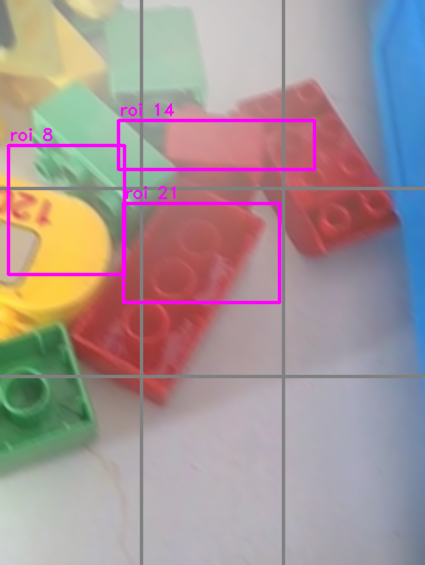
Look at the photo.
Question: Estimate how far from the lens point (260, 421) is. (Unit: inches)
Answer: 9 inches.

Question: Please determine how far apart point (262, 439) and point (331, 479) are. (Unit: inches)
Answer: 1 inch.

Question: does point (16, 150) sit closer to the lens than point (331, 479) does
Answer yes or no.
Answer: No.

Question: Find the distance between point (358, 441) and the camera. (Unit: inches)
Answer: 9 inches.

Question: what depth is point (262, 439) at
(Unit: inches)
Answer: 9 inches.

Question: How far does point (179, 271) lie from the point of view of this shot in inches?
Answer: 9 inches.

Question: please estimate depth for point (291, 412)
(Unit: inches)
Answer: 9 inches.

